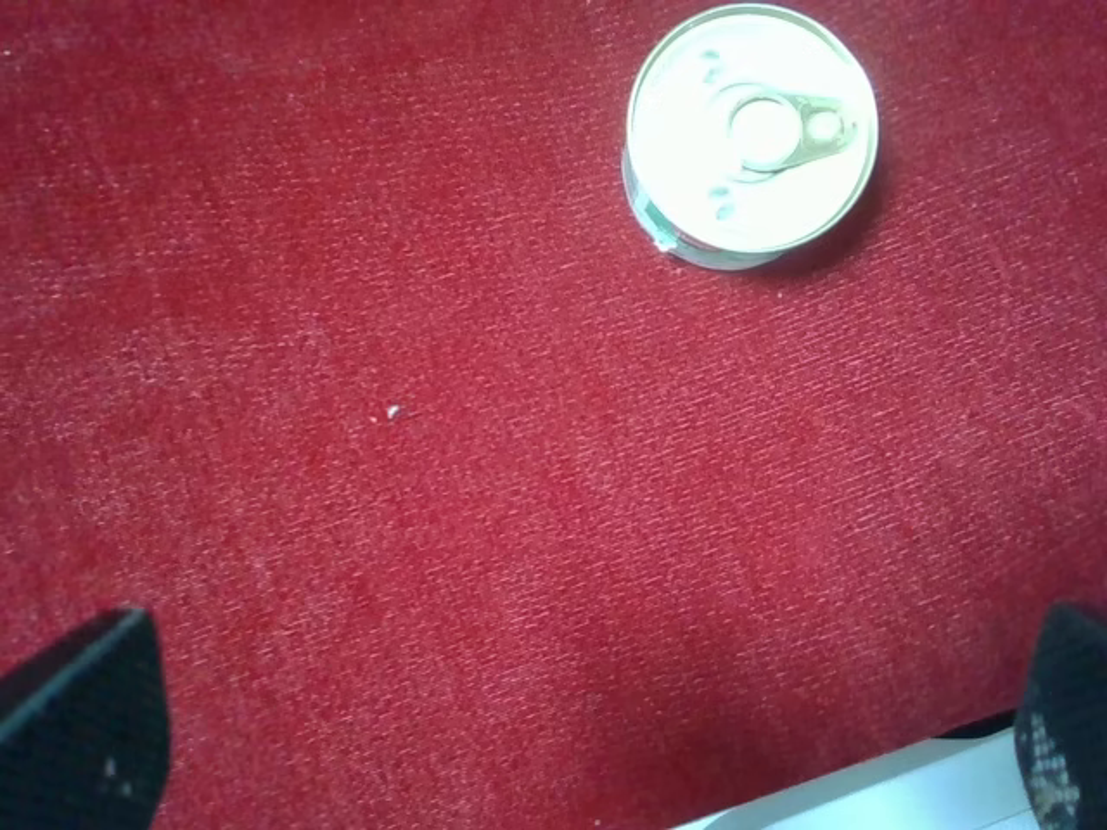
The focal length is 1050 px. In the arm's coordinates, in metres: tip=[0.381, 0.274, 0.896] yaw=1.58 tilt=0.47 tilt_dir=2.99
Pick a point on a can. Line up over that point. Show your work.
Can: at (751, 116)
Where the gripper would land: (522, 567)
Gap right in the image ≈ 0.058 m
Gap up in the image ≈ 0.118 m
Image right, in the arm's axes = (cos(yaw), sin(yaw)) = (cos(1.58), sin(1.58)) = (-0.009, 1.000)
Image up, in the arm's axes = (-sin(yaw), cos(yaw)) = (-1.000, -0.009)
Move = gap right · image right + gap up · image up = 0.058 · (-0.009, 1.000) + 0.118 · (-1.000, -0.009) = (-0.119, 0.057) m
Target = tip + move = (0.381, 0.274) + (-0.119, 0.057) = (0.262, 0.331) m
Distance to move = √((-0.119)² + 0.057²) = 0.132 m
Lined up to begin with (within 0.02 m)? 0.132 ≥ 0.02, so no
